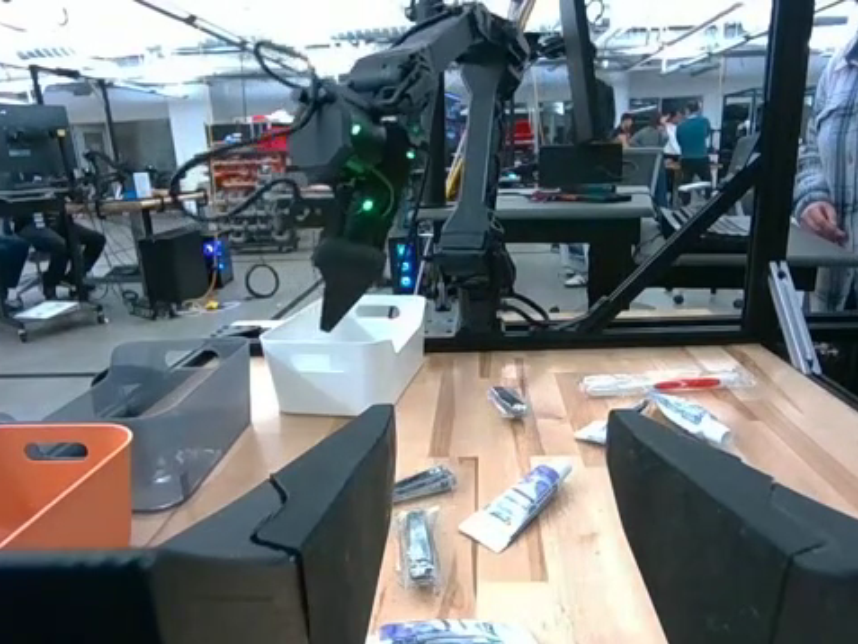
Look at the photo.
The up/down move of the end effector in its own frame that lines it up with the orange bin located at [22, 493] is 18.2 cm down.
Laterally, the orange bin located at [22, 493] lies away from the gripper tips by 29.9 cm to the left.
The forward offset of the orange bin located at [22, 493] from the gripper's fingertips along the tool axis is 23.1 cm.
